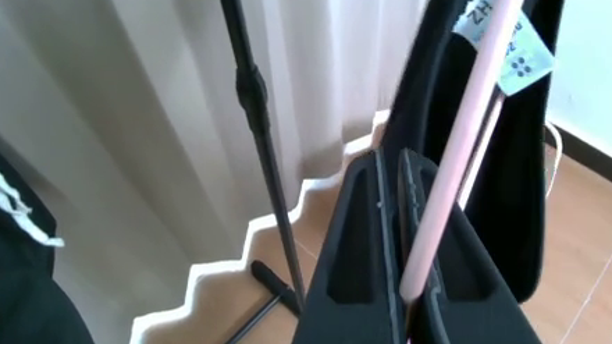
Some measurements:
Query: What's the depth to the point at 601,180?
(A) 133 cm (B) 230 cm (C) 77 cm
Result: A
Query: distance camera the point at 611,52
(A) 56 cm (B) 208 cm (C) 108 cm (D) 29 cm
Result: C
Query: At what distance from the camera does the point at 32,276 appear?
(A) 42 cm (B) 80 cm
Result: A
